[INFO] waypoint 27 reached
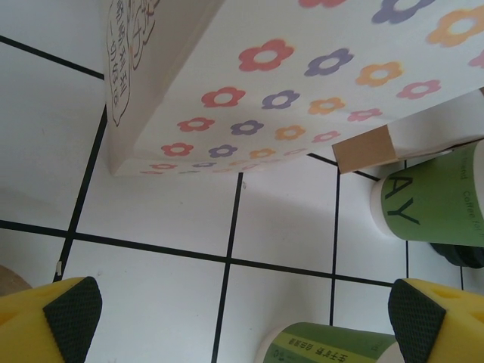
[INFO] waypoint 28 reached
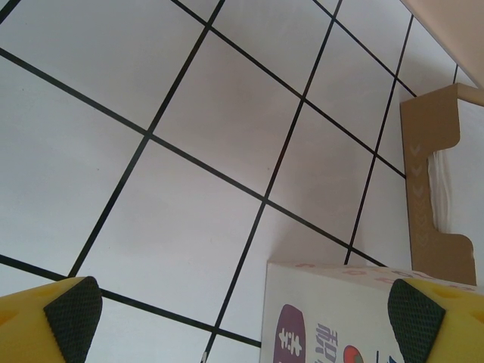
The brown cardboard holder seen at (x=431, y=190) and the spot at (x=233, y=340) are 234 mm apart.
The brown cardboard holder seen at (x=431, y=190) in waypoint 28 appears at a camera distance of 293 mm.
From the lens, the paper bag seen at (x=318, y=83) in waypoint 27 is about 95 mm away.
